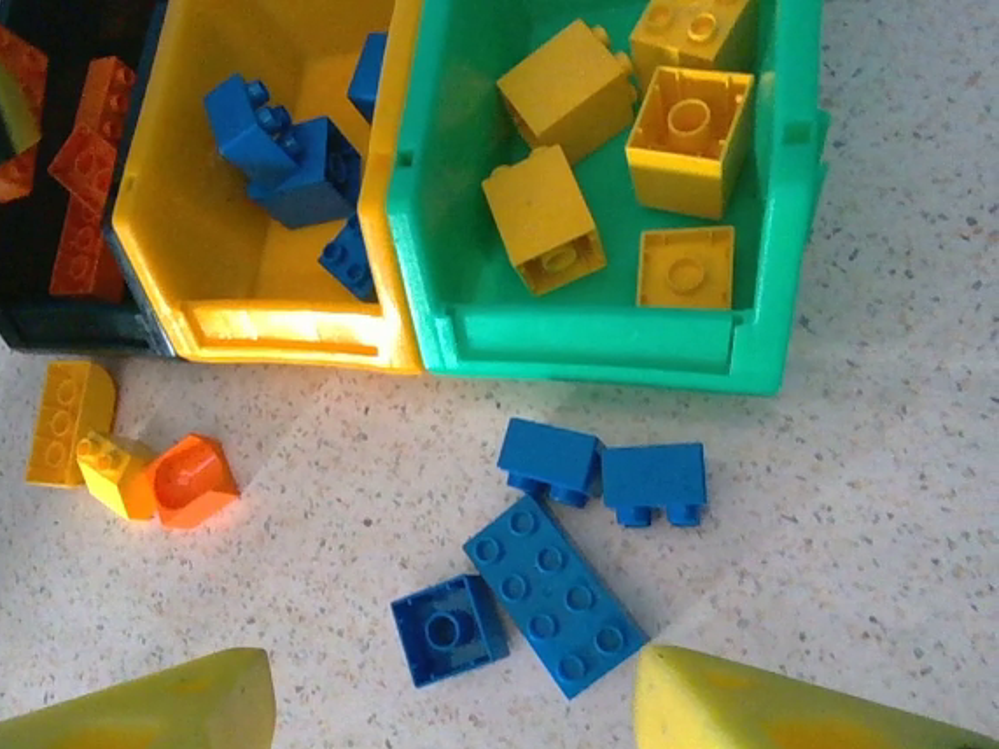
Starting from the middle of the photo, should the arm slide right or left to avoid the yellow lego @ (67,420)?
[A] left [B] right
B
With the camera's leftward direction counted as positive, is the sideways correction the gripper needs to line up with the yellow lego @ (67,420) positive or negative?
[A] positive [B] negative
A
